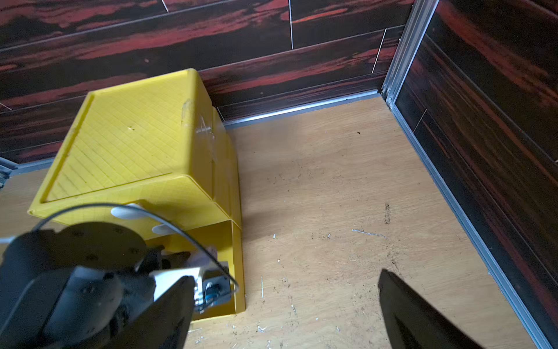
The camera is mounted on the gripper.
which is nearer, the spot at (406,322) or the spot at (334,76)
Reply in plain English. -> The spot at (406,322) is closest.
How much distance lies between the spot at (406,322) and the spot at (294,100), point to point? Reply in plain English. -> 56.8 cm or so.
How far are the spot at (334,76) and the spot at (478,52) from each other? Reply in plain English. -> Somewhere around 28.7 cm.
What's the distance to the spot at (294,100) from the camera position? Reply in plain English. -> Approximately 58.3 cm.
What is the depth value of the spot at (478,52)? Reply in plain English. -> I'd estimate 33.7 cm.
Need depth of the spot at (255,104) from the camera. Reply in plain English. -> Around 57.1 cm.
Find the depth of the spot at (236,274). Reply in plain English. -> Roughly 33.1 cm.
